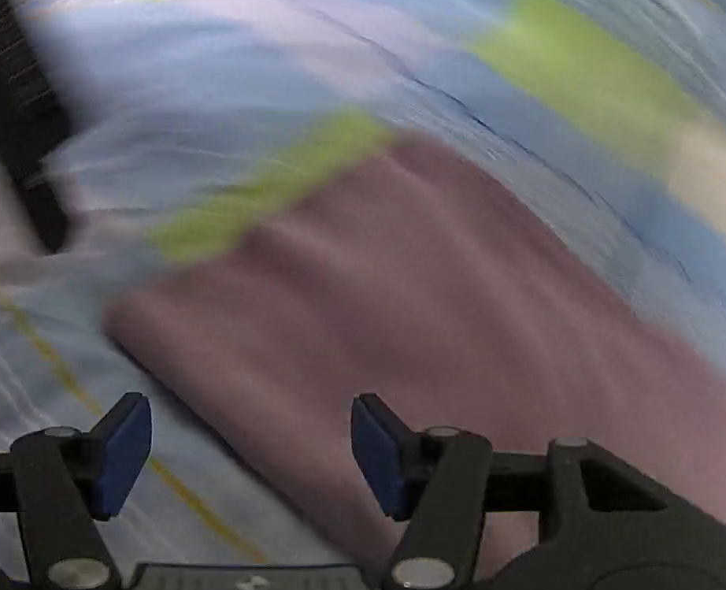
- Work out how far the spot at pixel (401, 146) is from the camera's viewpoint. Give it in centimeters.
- 29 cm
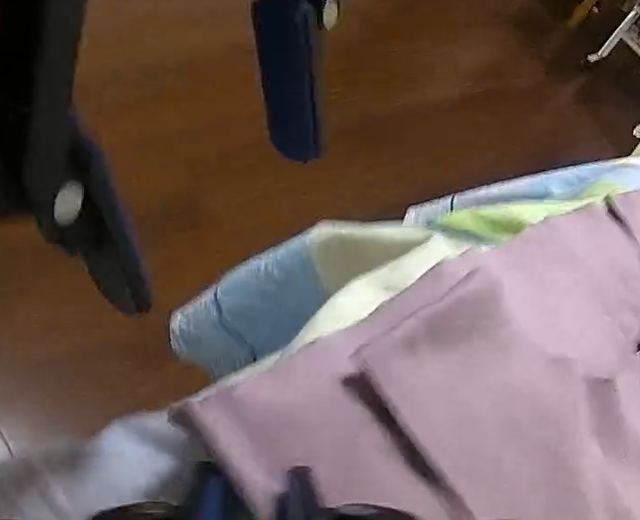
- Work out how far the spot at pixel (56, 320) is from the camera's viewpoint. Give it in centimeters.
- 88 cm
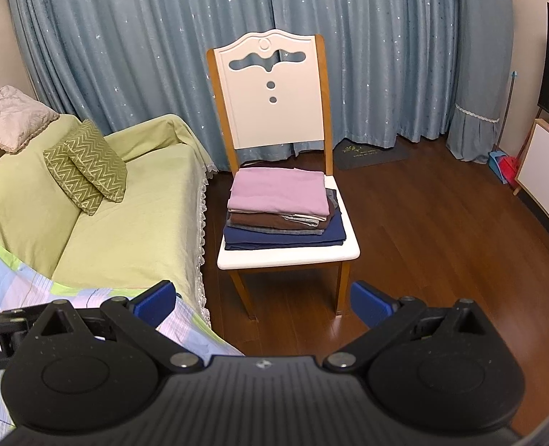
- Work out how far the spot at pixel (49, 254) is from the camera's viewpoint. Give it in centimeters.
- 70 cm
